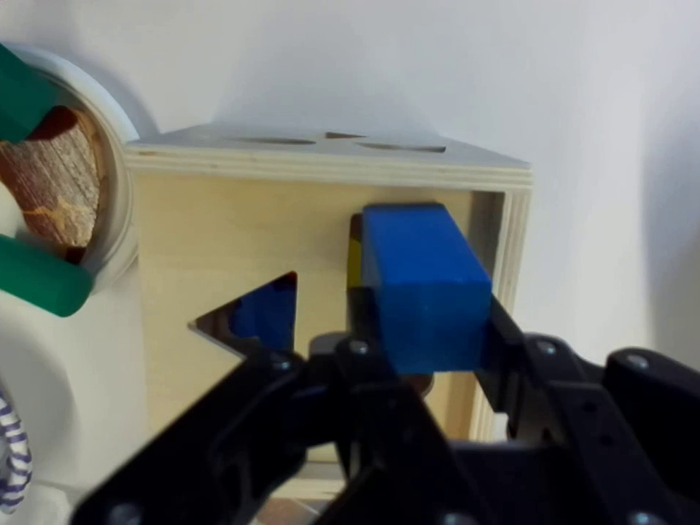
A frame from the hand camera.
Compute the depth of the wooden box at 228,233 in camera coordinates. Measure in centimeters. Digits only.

18.8

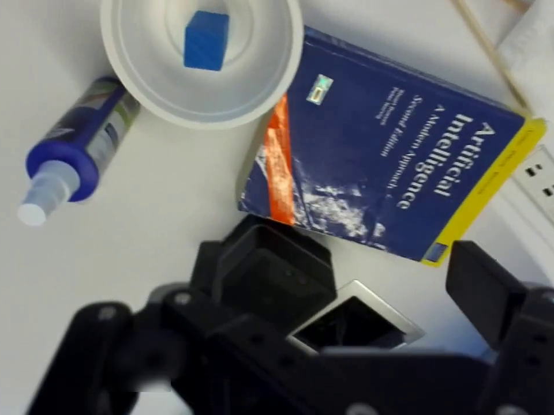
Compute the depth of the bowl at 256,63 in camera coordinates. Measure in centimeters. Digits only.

38.8

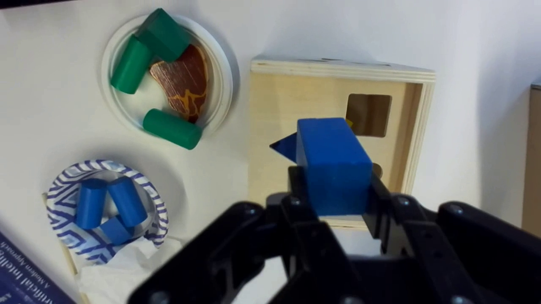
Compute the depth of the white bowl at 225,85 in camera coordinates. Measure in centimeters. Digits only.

35.6

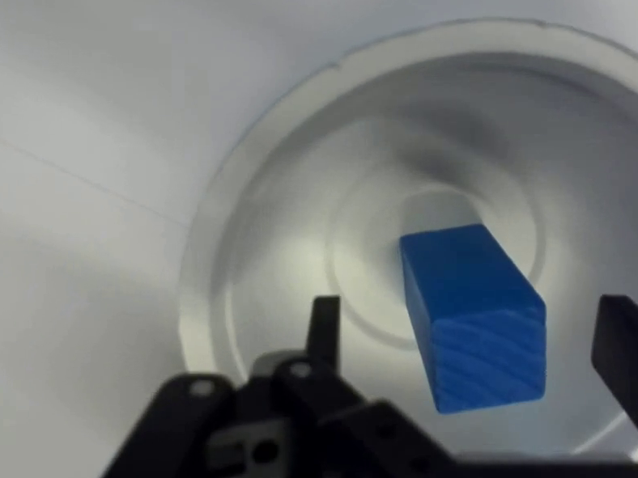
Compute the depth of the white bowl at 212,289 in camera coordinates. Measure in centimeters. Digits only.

17.0

